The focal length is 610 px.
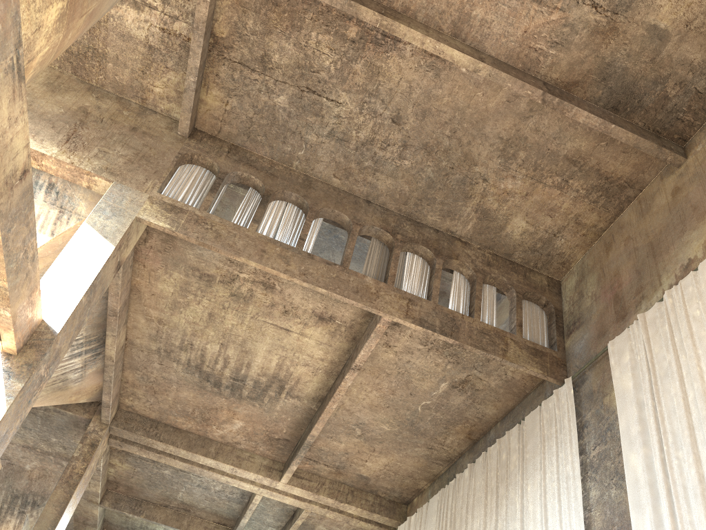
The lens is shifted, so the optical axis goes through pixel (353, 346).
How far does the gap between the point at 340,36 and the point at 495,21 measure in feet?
7.97

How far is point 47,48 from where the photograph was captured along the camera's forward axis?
5995mm

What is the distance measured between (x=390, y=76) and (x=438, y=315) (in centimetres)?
413

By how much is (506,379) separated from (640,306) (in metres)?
3.10

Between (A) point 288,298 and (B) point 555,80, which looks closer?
(B) point 555,80

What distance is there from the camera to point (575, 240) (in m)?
11.9

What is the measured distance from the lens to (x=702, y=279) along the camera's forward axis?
27.1 ft

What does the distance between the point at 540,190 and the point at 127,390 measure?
10504 mm

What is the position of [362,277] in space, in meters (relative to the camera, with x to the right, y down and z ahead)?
(0.16, -1.22, 10.73)

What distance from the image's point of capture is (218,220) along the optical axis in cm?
1031

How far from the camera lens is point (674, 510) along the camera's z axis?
7.30 metres

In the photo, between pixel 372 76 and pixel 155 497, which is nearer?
pixel 372 76

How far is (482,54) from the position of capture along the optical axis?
953 cm

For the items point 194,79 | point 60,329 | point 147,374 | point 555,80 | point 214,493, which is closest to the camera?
point 60,329

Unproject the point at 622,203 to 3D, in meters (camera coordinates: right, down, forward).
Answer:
(4.96, -2.63, 11.17)

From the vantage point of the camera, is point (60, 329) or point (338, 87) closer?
point (60, 329)

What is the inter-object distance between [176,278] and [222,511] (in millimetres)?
10225

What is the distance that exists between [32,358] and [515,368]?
770 centimetres

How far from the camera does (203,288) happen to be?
1161 cm

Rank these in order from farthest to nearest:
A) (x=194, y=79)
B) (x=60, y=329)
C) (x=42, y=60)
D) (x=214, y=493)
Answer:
1. (x=214, y=493)
2. (x=194, y=79)
3. (x=60, y=329)
4. (x=42, y=60)

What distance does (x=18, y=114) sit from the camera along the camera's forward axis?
555 cm

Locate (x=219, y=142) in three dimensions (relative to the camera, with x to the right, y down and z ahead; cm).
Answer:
(-254, -388, 1152)

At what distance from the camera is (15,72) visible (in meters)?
5.25
